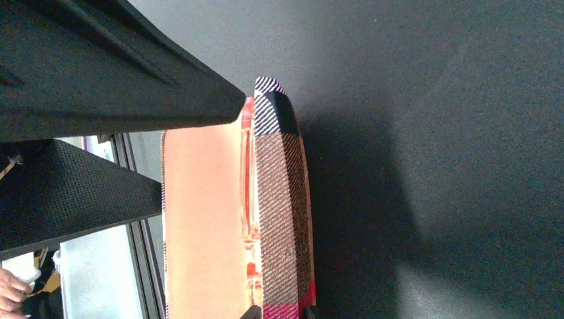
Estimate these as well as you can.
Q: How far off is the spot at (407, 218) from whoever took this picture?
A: 12 cm or so.
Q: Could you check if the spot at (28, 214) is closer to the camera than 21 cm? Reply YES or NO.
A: YES
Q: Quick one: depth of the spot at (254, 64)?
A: It's about 18 cm away.
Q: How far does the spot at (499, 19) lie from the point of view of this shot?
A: 10 cm.
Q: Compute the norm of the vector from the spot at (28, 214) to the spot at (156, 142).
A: My estimate is 16 cm.
